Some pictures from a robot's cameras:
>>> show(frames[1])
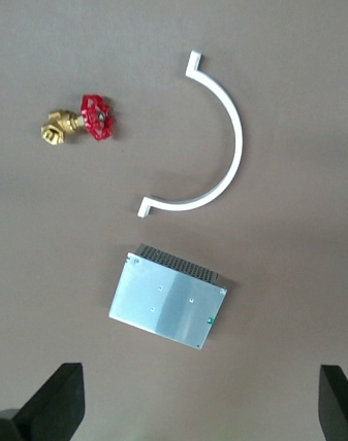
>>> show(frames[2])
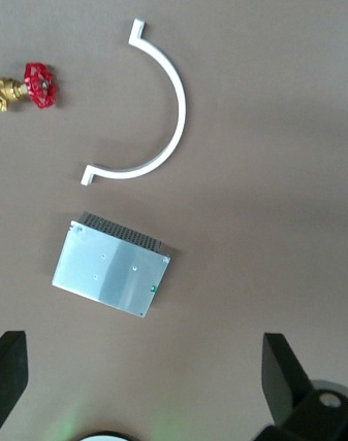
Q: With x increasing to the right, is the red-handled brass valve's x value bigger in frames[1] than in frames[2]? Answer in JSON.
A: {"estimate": "yes"}
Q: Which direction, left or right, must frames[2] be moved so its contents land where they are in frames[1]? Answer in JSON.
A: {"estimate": "right"}
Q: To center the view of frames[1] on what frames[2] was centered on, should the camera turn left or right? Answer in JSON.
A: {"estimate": "right"}
